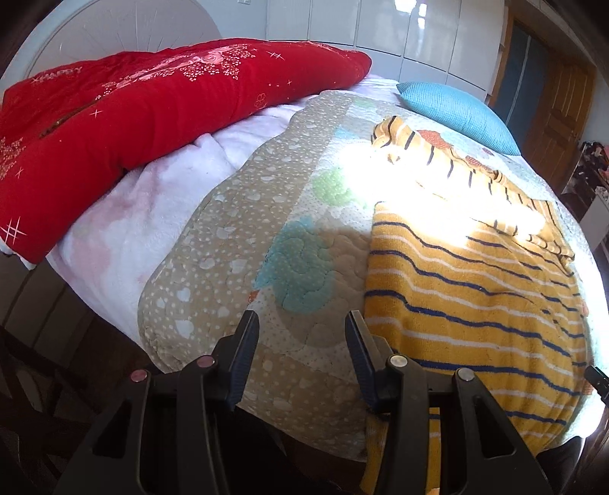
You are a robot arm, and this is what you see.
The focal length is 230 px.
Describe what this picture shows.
Black gripper fingers are in front of a bed that holds a striped yellow garment, a blue pillow, a patterned quilt and a bundled red cover.
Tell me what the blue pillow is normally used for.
It is normally used to support the head while resting or sleeping.
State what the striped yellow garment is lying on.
The striped yellow garment is lying on the patterned quilt on the bed.
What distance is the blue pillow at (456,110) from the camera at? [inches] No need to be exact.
18 inches.
